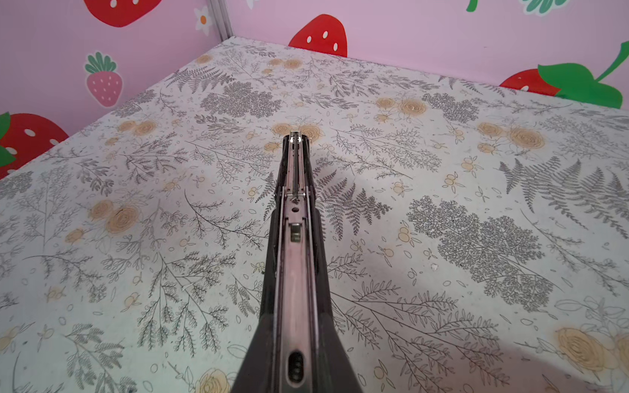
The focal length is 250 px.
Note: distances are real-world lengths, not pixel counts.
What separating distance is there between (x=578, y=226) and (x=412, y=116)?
8.52 inches

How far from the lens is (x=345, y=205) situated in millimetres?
298

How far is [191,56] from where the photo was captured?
2.005ft

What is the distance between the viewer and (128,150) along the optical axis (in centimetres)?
37.7

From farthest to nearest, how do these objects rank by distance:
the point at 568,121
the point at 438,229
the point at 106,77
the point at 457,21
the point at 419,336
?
the point at 106,77 → the point at 457,21 → the point at 568,121 → the point at 438,229 → the point at 419,336

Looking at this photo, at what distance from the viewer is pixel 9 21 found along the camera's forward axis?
13.32 inches

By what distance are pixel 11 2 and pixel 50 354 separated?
1.557 feet

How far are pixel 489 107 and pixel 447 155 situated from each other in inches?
5.19

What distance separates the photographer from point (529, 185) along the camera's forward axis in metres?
0.304

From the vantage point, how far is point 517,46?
40.9cm

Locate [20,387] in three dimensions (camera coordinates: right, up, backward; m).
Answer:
(-0.248, -0.151, -0.201)

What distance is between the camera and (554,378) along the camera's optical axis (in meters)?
0.200

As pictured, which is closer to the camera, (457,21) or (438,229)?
(438,229)

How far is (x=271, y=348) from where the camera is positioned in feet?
0.253

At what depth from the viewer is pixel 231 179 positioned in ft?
1.081

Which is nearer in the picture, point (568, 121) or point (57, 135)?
point (568, 121)

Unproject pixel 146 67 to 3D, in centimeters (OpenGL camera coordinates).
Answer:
(-37.8, 27.2, -52.8)

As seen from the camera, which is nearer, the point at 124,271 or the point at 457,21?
the point at 124,271

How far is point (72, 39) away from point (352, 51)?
1.731 ft

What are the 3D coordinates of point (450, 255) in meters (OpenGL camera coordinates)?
(0.131, -0.053, -0.258)

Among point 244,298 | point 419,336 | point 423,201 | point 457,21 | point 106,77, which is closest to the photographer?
point 419,336

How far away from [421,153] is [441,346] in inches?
8.41

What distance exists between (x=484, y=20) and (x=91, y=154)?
653 mm
